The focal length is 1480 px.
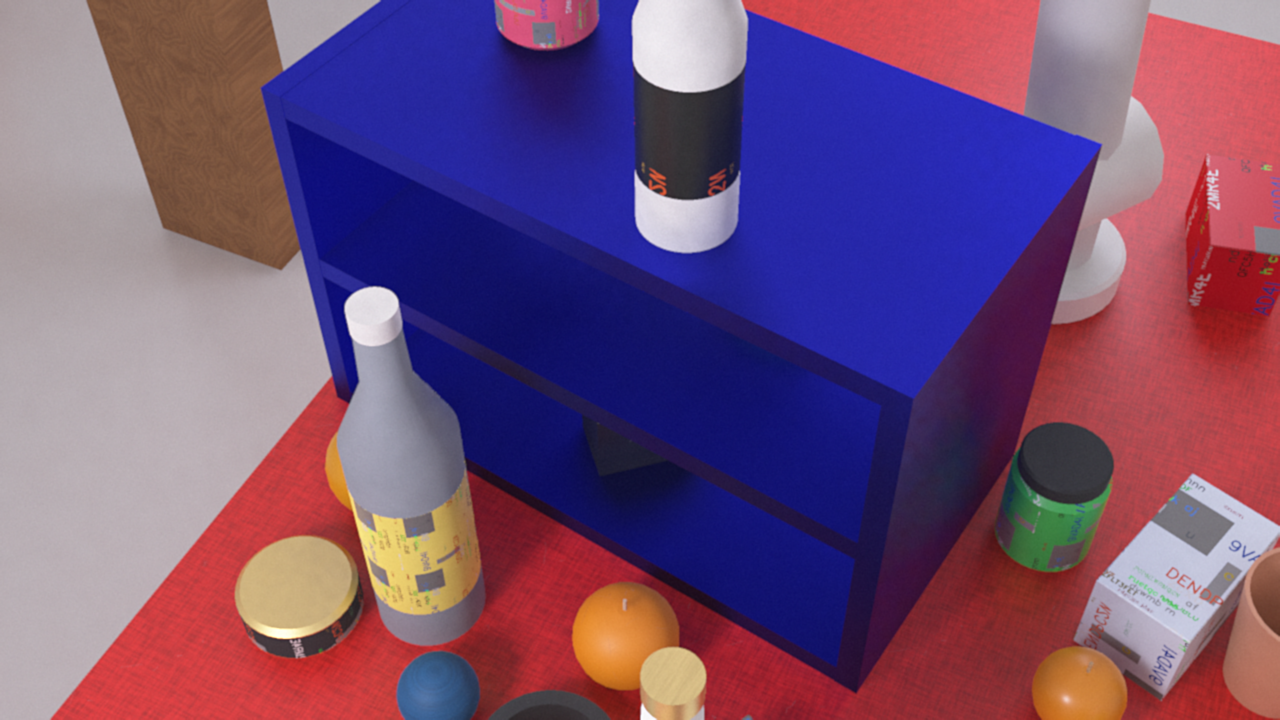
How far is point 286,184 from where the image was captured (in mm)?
1022

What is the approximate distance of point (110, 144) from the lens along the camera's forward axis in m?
2.430

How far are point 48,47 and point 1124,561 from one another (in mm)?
2226

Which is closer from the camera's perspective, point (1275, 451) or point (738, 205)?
point (738, 205)

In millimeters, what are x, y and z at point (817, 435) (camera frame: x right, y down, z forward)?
(114, 48, 950)

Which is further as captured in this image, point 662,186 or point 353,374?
point 353,374

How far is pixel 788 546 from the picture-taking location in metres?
1.068

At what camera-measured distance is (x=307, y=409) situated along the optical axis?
1182mm

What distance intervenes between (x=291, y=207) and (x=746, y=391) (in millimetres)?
344

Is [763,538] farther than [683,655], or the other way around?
[763,538]

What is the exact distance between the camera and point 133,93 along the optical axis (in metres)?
2.079

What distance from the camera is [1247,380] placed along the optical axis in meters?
1.193

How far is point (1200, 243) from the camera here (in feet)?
4.057

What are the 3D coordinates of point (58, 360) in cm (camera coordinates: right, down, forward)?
(-82.7, 0.1, 211.0)

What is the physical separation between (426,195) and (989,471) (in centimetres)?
46.2

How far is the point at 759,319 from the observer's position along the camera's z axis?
2.688 feet

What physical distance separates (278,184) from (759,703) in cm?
137.6
